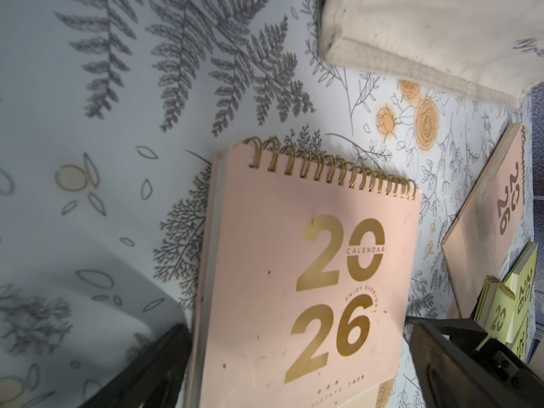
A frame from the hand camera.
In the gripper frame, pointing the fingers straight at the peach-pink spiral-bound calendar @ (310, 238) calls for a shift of 7 millimeters right and 22 millimeters up.
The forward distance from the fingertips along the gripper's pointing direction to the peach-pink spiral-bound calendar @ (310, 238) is 31 millimeters.
